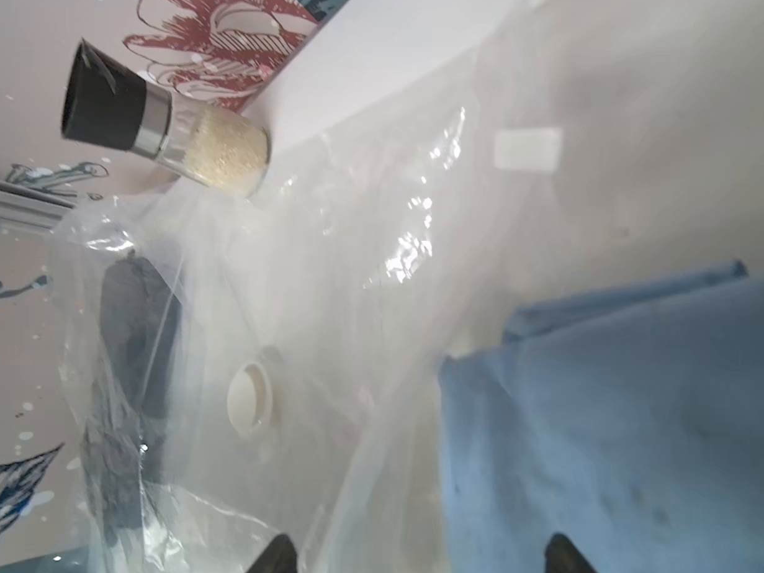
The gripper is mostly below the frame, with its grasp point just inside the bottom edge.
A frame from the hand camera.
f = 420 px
1. How far is the round white valve cap at pixel x=250, y=396 laterally from where the fingertips are? (Unit: m)
0.127 meters to the left
